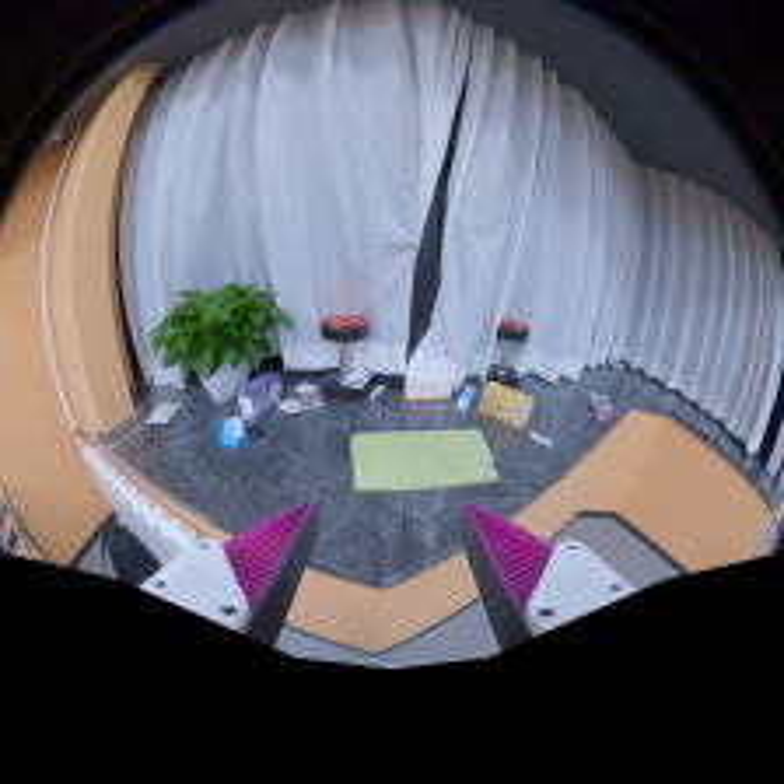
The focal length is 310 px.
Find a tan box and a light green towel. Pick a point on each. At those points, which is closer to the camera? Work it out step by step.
Tan box: pixel (509, 404), depth: about 95.8 cm
Light green towel: pixel (425, 460), depth: about 77.3 cm
Depths: 77.3 < 95.8
Closer: light green towel
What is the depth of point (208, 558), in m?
0.082
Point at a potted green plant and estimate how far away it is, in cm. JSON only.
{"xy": [222, 334], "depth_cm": 78.8}
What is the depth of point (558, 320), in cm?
117.8
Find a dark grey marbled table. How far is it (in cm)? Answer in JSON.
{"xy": [334, 519], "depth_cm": 60.4}
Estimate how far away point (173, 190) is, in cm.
63.7
